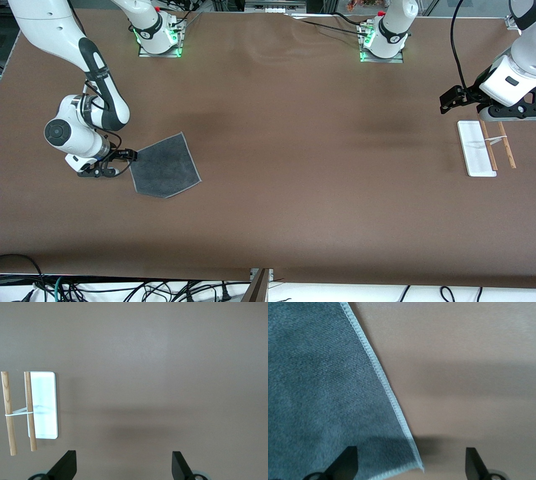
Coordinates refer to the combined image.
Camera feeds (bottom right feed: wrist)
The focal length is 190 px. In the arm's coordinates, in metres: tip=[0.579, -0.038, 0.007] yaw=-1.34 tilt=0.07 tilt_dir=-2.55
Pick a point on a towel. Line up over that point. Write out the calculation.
Towel: at (322, 392)
Going straight down, the gripper lands at: (413, 447)
Gap right in the image ≈ -0.075 m
Gap up in the image ≈ 0.054 m
Image right, in the arm's axes = (cos(yaw), sin(yaw)) = (cos(-1.34), sin(-1.34)) = (0.229, -0.973)
Image up, in the arm's axes = (-sin(yaw), cos(yaw)) = (0.973, 0.229)
Move = gap right * image right + gap up * image up = -0.075 * (0.229, -0.973) + 0.054 * (0.973, 0.229) = (0.035, 0.085) m
Goal = tip + move = (0.579, -0.038) + (0.035, 0.085) = (0.614, 0.047) m
Distance to move = sqrt(0.035^2 + 0.085^2) = 0.092 m
Lined up already (within 0.02 m)? 0.092 >= 0.02, so no
